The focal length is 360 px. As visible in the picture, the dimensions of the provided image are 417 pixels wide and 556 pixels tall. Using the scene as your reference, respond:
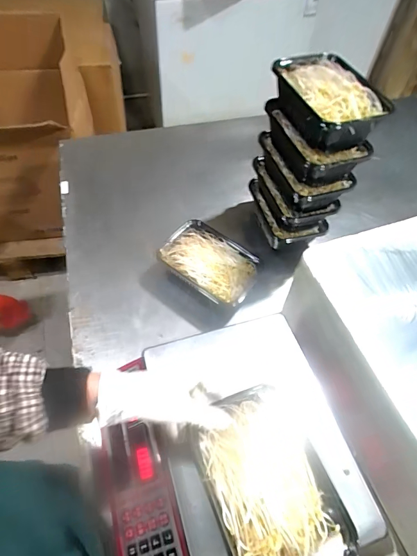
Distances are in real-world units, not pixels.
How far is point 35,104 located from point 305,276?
1.400 m

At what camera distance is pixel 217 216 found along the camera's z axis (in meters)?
0.805

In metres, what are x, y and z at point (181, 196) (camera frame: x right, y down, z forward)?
(-0.062, -0.188, 0.829)

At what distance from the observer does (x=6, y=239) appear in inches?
58.90

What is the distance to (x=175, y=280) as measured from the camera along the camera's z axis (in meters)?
0.705

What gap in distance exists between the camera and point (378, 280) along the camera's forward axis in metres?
0.513

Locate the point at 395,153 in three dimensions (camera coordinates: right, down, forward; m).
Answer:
(0.543, -0.360, 1.040)

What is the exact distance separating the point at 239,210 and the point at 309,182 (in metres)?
0.242

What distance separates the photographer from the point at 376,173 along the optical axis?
0.918 meters

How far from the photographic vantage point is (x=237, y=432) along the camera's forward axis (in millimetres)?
391

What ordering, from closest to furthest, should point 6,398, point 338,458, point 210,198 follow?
point 6,398, point 338,458, point 210,198

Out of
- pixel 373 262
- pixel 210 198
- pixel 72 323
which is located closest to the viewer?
pixel 373 262

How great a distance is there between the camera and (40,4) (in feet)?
3.965

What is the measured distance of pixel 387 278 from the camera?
51.1 centimetres

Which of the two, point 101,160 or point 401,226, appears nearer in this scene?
point 401,226

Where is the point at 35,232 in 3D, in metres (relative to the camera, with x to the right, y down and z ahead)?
(-0.723, -0.192, 1.498)

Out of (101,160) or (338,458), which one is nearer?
(338,458)

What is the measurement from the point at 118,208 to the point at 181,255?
264 millimetres

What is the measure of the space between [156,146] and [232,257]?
0.399 metres

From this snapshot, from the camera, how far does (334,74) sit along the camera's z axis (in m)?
0.535

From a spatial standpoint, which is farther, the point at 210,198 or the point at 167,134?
the point at 167,134

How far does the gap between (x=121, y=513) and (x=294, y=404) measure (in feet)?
0.848

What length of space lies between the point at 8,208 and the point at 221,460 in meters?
1.359
